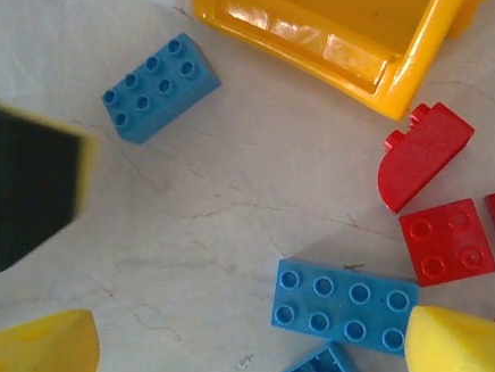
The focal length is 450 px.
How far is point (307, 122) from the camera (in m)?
0.238
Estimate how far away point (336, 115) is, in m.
0.233
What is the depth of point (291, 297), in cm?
20.8
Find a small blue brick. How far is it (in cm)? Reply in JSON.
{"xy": [174, 79], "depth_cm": 24.9}
